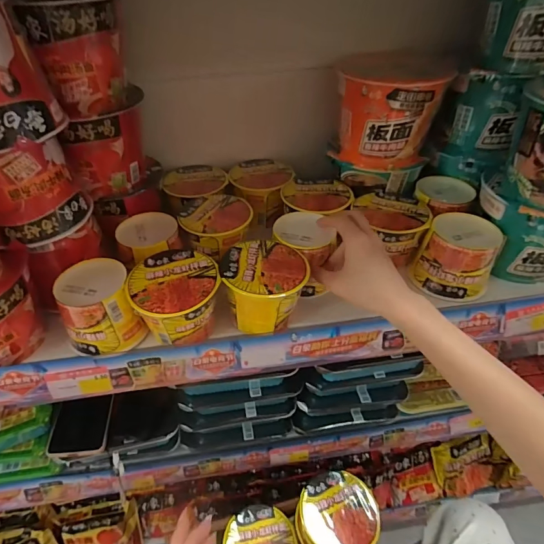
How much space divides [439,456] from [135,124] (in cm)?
97.0

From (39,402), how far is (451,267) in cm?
51.2

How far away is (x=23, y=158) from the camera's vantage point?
1.168 ft

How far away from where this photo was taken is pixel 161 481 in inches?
24.31

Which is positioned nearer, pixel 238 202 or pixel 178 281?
pixel 178 281

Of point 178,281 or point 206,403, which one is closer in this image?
point 178,281

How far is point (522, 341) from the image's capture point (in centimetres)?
71.3

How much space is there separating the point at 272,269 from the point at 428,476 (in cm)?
80.6

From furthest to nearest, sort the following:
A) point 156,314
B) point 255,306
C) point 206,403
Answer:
point 206,403 > point 255,306 > point 156,314

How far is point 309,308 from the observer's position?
0.48 metres

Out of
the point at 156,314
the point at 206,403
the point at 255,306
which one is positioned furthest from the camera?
the point at 206,403

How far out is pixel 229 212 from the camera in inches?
19.80

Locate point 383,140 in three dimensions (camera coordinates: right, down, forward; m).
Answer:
(0.143, -0.170, 0.506)

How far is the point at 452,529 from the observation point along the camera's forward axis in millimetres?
546

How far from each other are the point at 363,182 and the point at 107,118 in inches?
13.61

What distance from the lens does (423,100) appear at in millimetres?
473

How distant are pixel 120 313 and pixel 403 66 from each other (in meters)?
0.47

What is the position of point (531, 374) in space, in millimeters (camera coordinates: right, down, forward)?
(478, 191, 722)

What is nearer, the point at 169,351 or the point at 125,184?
the point at 169,351

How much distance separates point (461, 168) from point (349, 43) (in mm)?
468

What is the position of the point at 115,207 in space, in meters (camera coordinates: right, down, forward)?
(-0.210, -0.086, 0.488)

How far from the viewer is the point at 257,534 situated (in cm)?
51.6

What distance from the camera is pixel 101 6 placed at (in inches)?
14.71
